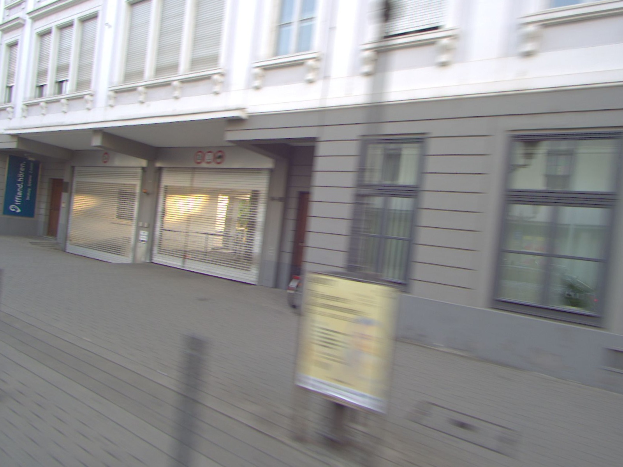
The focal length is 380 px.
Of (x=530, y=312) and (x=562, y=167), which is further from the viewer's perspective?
(x=562, y=167)

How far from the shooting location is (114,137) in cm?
1166

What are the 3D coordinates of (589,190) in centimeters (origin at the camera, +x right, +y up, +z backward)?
(406, 60, -552)

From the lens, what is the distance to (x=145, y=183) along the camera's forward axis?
516 inches

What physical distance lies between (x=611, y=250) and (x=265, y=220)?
24.3 feet

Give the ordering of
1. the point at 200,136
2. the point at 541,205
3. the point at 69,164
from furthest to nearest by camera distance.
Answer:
the point at 69,164 > the point at 200,136 > the point at 541,205

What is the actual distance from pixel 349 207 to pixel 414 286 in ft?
5.81

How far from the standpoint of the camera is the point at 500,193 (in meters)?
5.56

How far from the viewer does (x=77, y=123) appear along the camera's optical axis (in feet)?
39.7

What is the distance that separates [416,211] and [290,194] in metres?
4.48

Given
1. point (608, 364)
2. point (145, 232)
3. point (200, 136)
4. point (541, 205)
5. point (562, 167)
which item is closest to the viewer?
point (608, 364)

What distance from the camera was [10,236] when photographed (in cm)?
1641

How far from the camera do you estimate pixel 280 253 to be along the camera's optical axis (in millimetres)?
10068

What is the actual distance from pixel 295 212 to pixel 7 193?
13.7m

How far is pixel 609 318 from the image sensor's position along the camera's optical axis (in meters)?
4.81

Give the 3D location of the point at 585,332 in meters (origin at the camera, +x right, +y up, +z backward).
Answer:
(3.58, -1.24, -4.89)

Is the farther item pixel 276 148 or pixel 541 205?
pixel 276 148

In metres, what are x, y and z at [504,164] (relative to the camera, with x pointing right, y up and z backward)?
(2.84, 0.98, -5.61)

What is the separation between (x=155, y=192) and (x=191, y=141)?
9.17 ft

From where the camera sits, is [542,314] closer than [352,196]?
Yes

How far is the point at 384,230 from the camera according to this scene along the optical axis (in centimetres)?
649

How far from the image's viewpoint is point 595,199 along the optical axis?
4979 mm

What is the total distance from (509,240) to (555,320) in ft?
3.97
